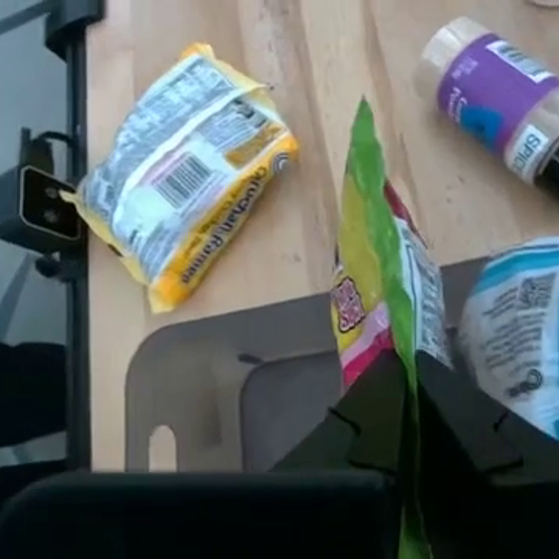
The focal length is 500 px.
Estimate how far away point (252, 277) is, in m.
0.304
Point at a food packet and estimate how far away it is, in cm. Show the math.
Location: (165, 201)
Opposite edges: (119, 253), (256, 82)
Span in pixels = √((256 − 119)² + (253 − 82)²) = 219 px
Real span ≈ 13.4 cm
Distance from the camera = focal length × real span / span in pixels = 500 × 13.4 / 219 = 30.6 cm
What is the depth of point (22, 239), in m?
0.318
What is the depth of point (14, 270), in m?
1.520
